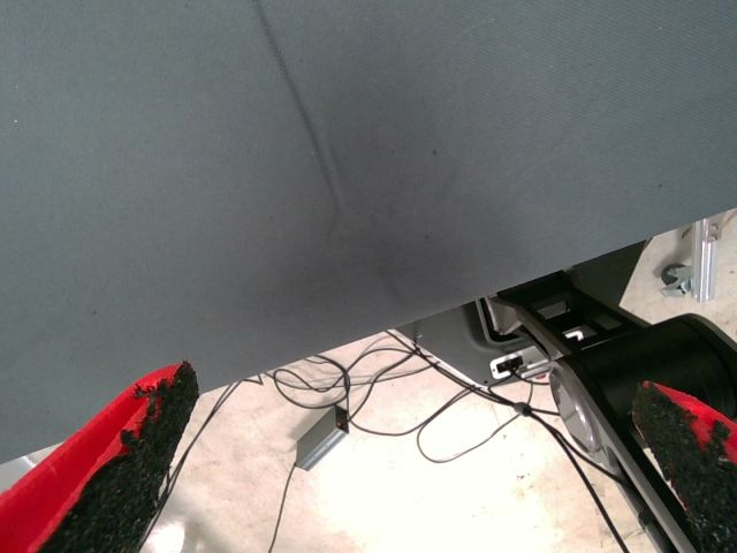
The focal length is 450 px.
What's the depth of the spot at pixel x=314, y=376 in this frame? Reply in plain English. The camera depth at the spot at pixel x=314, y=376 is 127.5 cm.
Say the depth of the spot at pixel x=599, y=50. Reply in plain English. The spot at pixel x=599, y=50 lies at roughly 17.3 cm from the camera.
What is the distance between the camera and the spot at pixel x=325, y=95? Reply in plain English. The spot at pixel x=325, y=95 is at a depth of 17.0 cm.
